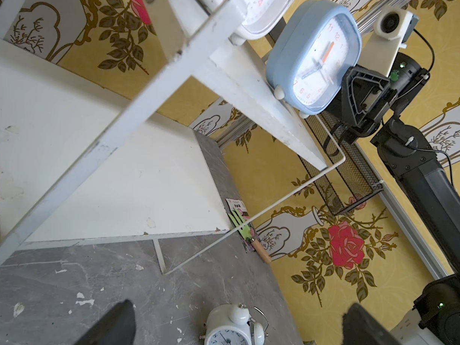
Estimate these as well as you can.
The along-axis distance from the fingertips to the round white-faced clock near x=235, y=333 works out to 204 mm.
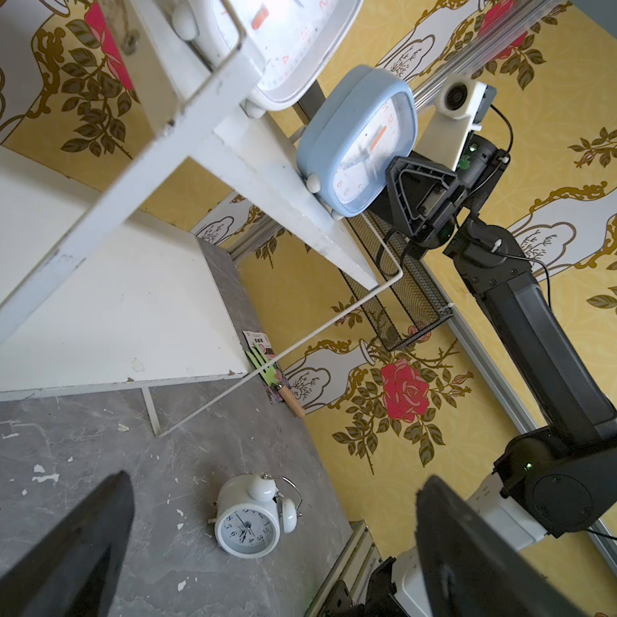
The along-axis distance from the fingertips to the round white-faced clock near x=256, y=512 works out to 205 mm.
